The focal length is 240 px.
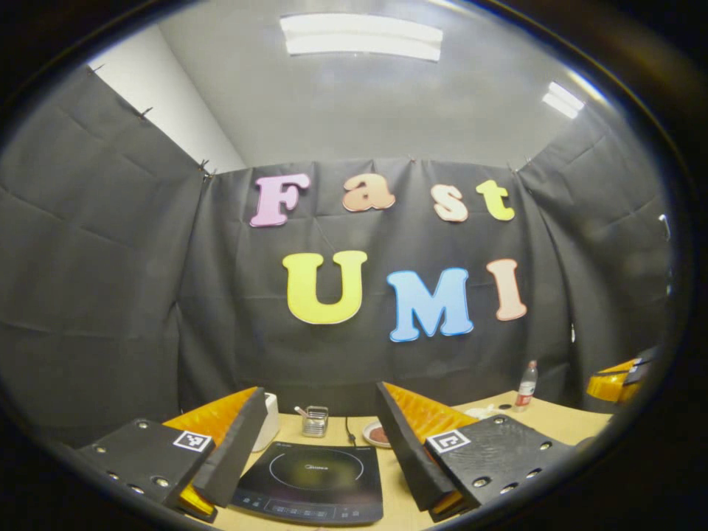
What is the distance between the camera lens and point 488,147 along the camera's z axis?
84.40 inches

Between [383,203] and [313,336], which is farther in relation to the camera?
[383,203]

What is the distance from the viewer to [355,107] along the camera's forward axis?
185.8cm

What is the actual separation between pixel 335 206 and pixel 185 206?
814 millimetres

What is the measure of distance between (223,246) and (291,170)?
60.6 cm

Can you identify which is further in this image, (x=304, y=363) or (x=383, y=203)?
(x=383, y=203)

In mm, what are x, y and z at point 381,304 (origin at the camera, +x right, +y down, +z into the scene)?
(116, 179, 952)

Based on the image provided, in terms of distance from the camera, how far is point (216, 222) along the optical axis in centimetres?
105.0

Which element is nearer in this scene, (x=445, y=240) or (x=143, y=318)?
(x=143, y=318)

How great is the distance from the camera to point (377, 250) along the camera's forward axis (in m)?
1.020

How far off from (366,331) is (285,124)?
239.4 cm

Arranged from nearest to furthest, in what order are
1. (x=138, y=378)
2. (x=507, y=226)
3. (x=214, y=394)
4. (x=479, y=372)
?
(x=138, y=378), (x=214, y=394), (x=479, y=372), (x=507, y=226)

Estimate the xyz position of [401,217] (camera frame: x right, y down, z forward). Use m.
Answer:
(0.228, -0.257, 1.078)

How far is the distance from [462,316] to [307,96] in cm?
240.8

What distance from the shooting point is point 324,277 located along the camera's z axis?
3.190ft

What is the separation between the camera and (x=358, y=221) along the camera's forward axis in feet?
3.493

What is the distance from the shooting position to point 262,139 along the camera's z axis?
7.102 feet

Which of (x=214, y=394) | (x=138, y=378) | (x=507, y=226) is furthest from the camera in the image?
(x=507, y=226)

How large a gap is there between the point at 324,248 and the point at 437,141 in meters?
2.183

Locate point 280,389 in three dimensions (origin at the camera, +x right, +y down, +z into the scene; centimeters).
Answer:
(-28.9, 58.7, 82.4)

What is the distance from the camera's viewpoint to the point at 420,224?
1.069 metres

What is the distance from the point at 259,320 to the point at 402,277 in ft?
2.083

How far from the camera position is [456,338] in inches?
36.33
